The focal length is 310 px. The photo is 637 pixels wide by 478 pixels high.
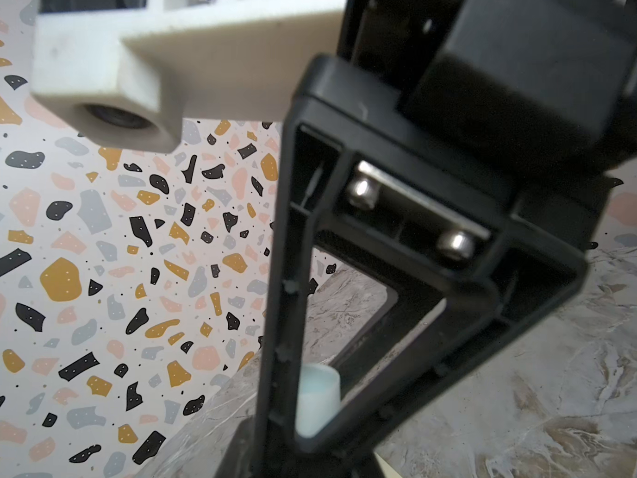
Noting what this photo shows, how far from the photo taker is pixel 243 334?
2.325 feet

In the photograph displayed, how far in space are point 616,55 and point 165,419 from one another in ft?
2.36

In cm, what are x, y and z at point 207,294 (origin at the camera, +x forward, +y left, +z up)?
(66.0, 24.5, -11.4)

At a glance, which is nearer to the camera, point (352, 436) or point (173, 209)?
point (352, 436)

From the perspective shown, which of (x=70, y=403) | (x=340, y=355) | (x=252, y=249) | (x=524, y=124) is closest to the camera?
(x=524, y=124)

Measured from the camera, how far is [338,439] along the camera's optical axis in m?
0.07

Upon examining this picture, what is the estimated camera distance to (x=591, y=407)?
327 mm

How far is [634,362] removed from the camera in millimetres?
352

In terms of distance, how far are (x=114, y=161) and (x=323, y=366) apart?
2.085ft

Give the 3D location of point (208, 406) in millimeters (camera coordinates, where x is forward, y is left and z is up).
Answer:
(586, 221, -312)

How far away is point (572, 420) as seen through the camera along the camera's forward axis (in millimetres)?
322

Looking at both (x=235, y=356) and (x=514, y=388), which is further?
(x=235, y=356)

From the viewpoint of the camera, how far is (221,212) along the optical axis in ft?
2.32

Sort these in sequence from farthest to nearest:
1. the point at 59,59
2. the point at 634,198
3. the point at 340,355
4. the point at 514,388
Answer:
the point at 634,198
the point at 514,388
the point at 340,355
the point at 59,59

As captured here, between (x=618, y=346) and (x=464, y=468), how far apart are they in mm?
233

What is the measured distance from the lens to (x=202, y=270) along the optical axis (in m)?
0.66

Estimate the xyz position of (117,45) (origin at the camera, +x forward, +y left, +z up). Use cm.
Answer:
(7.3, 4.7, 4.2)

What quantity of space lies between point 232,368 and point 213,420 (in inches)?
5.58

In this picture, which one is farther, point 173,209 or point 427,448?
point 173,209

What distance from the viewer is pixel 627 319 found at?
0.40 metres

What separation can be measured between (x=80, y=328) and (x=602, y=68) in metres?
0.66

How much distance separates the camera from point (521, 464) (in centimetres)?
30.4

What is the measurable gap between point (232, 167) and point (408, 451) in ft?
2.06
